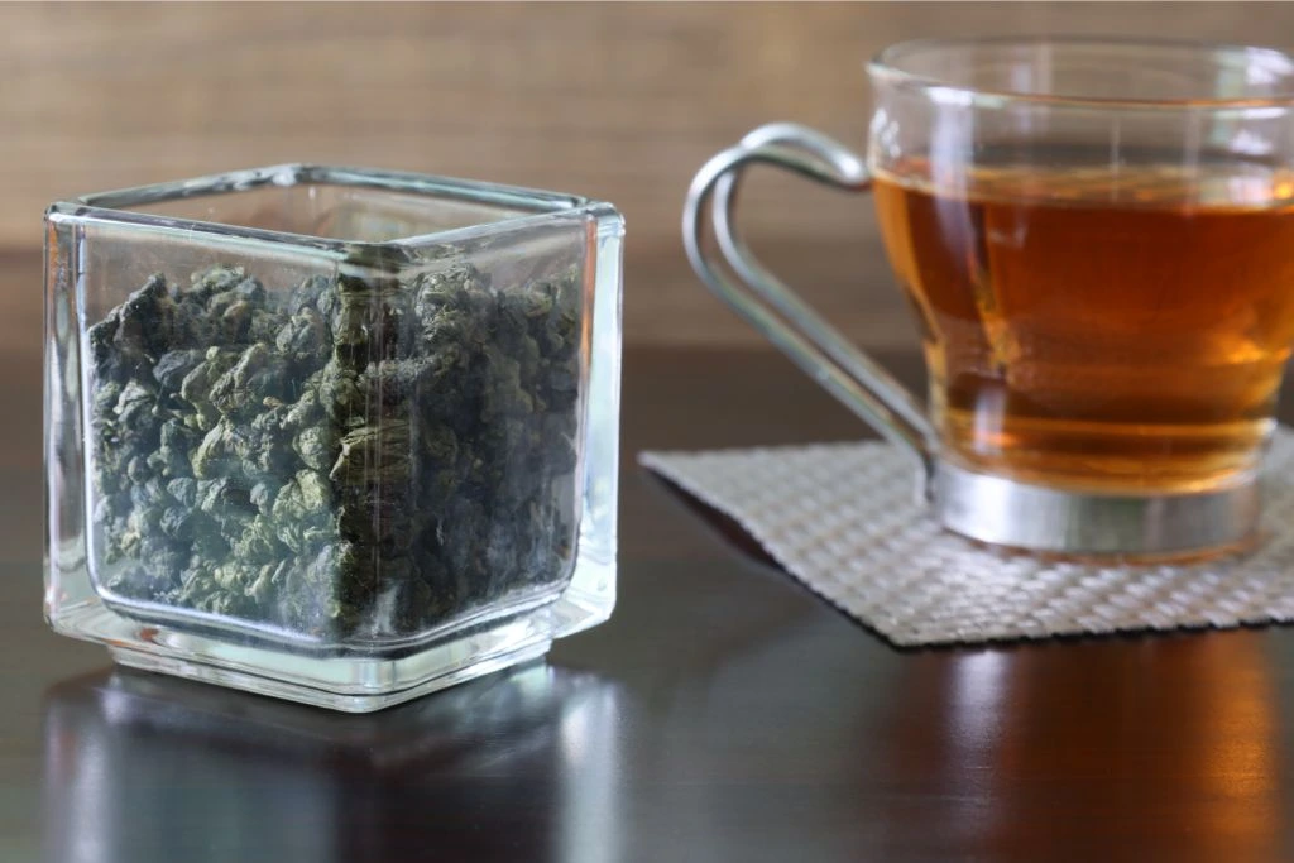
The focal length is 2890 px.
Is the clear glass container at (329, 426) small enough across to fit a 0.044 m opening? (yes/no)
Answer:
no
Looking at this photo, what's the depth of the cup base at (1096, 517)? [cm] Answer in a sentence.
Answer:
The cup base at (1096, 517) has a depth from the camera of 49.0 cm.
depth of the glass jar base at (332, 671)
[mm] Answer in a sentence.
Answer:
The glass jar base at (332, 671) lies at roughly 394 mm from the camera.
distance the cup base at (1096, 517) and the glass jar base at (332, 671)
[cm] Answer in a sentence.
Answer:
Going straight from the cup base at (1096, 517) to the glass jar base at (332, 671) covers 15.4 cm.
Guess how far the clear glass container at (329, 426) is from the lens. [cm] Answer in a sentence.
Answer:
The camera is separated from the clear glass container at (329, 426) by 38.4 cm.
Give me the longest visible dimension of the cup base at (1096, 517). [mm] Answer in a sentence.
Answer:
The physical length of the cup base at (1096, 517) comes to roughly 55 mm.
